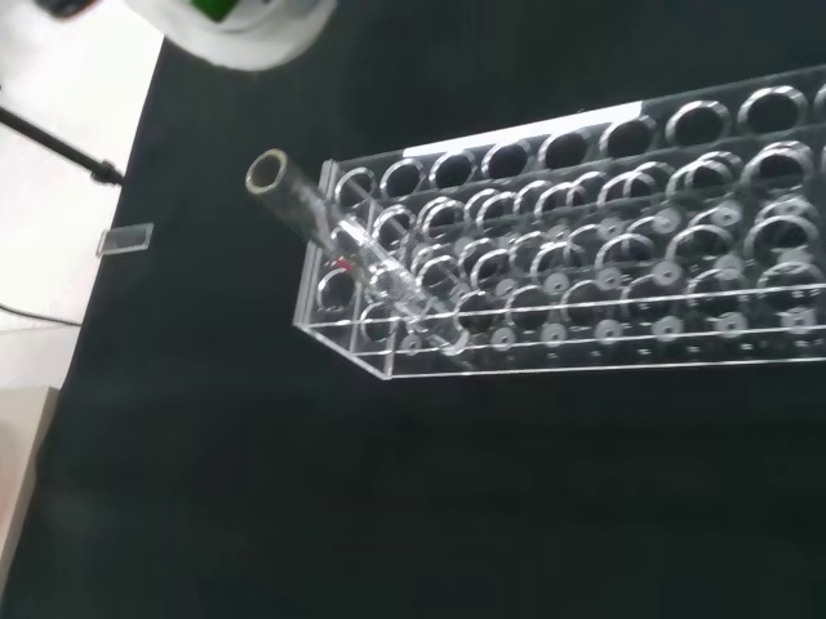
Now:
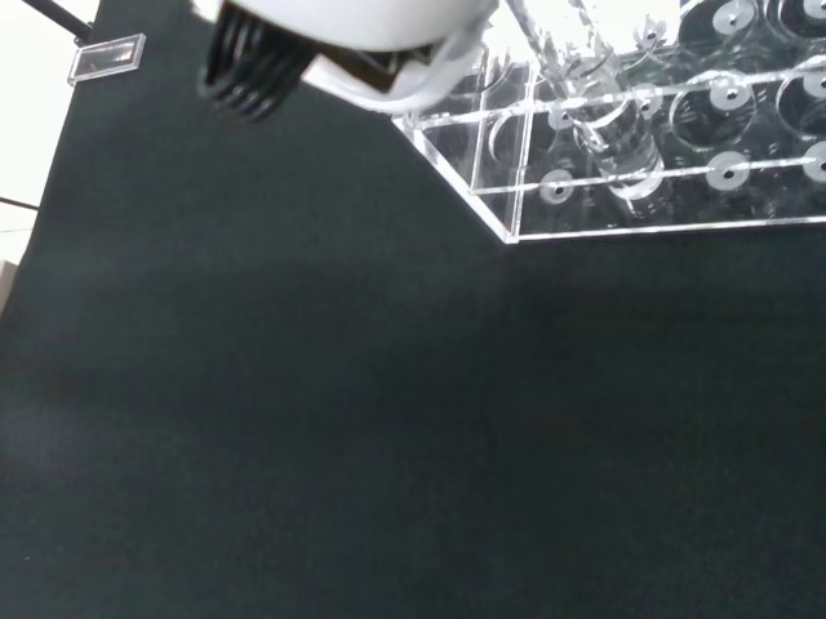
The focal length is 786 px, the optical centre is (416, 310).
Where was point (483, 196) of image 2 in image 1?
[360, 356]
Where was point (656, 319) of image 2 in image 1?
[465, 431]
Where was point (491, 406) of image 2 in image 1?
[370, 488]
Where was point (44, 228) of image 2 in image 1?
[79, 365]
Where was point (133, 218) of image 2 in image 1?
[144, 358]
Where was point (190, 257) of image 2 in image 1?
[183, 387]
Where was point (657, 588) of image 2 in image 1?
[457, 597]
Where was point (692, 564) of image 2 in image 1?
[476, 581]
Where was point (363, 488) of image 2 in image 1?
[292, 543]
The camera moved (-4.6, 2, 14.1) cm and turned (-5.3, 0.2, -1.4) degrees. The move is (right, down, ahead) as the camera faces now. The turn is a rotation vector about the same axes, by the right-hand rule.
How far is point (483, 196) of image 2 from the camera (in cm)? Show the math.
Match in image 1: (360, 356)
Lens distortion: small
Corrected for the turn = (360, 356) rotated by (5.3, -0.2, 1.4) degrees = (357, 282)
Parallax in x = 357 - 483 = -126 px
Pixels from centre = 357 - 416 = -59 px
Depth = (focal length * move right - pixels from centre * move ahead) / parallax = (786 * (-4.6) - (-59) * 14.1) / (-126) = (-3615.6 - (-831.9)) / (-126) = -2783.7 / (-126) = 22.1 cm
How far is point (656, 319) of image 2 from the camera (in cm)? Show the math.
Match in image 1: (465, 431)
Lens distortion: small
Corrected for the turn = (465, 431) rotated by (5.3, -0.2, 1.4) degrees = (460, 359)
Parallax in x = 460 - 656 = -196 px
Pixels from centre = 460 - 416 = 44 px
Depth = (focal length * move right - pixels from centre * move ahead) / parallax = (786 * (-4.6) - 44 * 14.1) / (-196) = (-3615.6 - 620.4) / (-196) = -4236 / (-196) = 21.6 cm
